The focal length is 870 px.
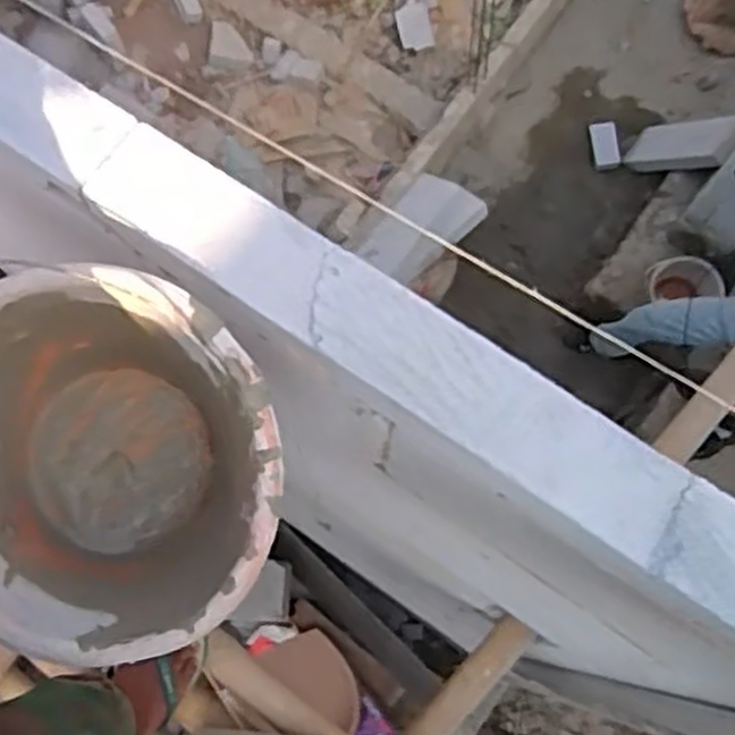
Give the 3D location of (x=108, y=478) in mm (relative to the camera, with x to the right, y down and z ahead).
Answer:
(-219, 93, 720)

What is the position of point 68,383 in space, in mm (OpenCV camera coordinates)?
(-253, 14, 726)

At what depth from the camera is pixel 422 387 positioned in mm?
615

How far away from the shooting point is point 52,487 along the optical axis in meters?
0.712

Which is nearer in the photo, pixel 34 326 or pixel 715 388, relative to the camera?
pixel 34 326

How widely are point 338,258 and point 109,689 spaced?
1.592 feet

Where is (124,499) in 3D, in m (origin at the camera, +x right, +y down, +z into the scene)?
(-0.205, 0.112, 0.721)

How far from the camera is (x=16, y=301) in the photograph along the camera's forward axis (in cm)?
57.7

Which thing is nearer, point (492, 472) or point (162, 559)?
point (492, 472)

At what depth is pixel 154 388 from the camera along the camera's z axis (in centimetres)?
74.4

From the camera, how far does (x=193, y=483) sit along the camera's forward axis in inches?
28.73

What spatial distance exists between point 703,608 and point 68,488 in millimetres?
497

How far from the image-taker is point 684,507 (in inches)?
23.55

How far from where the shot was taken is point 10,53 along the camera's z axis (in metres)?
0.693

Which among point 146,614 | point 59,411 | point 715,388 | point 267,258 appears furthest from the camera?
point 715,388

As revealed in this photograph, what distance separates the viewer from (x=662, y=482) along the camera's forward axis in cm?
60.3

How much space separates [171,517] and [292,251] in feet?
0.829

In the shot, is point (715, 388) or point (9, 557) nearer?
point (9, 557)

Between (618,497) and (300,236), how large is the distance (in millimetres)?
295

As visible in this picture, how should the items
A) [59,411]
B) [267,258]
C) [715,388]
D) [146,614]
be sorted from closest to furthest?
[146,614] < [267,258] < [59,411] < [715,388]

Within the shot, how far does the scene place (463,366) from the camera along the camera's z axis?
621mm

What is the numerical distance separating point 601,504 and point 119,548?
0.393 meters

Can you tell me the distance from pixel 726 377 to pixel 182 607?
1.219 m
